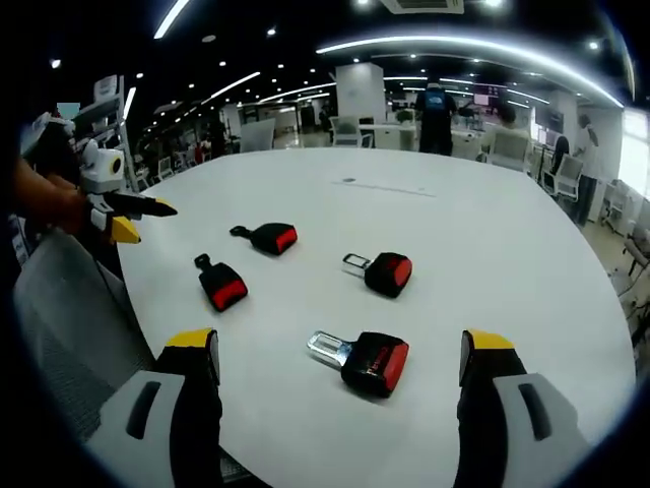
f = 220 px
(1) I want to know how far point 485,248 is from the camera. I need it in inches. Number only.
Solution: 12.1
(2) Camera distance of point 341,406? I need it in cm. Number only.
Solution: 14.1
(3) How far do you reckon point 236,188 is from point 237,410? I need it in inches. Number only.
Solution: 28.6
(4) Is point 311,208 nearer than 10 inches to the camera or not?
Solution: Nope
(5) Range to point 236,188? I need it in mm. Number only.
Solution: 716
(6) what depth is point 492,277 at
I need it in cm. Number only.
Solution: 24.7
